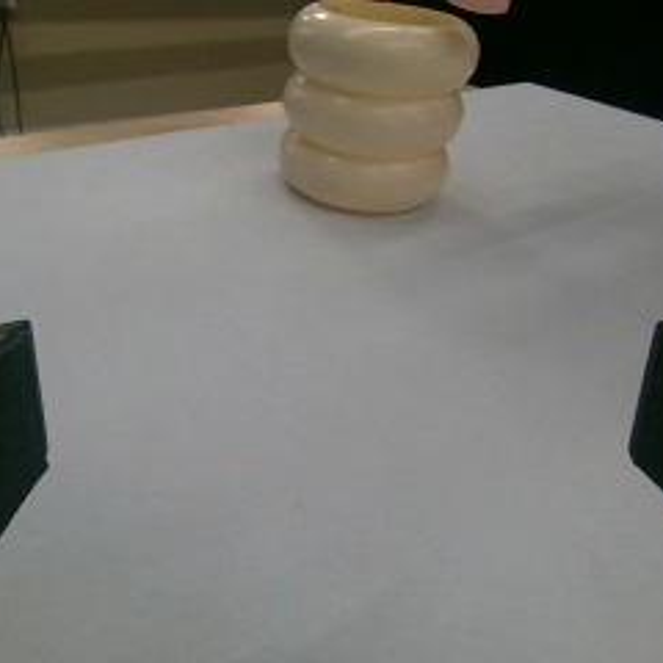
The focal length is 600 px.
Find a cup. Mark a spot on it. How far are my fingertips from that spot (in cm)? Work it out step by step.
Where the fingertips would meet: pixel (327, 342), depth: about 11.2 cm
Cup: pixel (379, 103), depth: about 30.8 cm
Ahead = object depth - fingertip depth = 30.8 - 11.2 = 19.6 cm
Right of the fingertips: about 4.5 cm
Down from the fingertips: about -12.0 cm
Total distance = sqrt(ahead^2 + right^2 + down^2) = sqrt(19.6^2 + 4.5^2 + (-12.0)^2) = 23.4 cm
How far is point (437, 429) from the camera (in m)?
0.206
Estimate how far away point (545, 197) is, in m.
0.390
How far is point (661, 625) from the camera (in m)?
0.154
